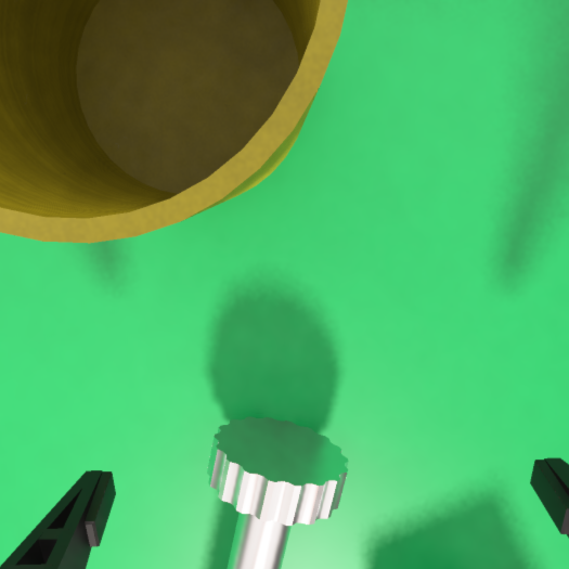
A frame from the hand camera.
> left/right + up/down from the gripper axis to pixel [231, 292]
0.02 metres left, 0.03 metres up
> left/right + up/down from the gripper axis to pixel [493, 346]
0.05 metres right, 0.01 metres up
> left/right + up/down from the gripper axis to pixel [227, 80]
0.02 metres left, 0.09 metres up
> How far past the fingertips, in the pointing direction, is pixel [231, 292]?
0.05 metres
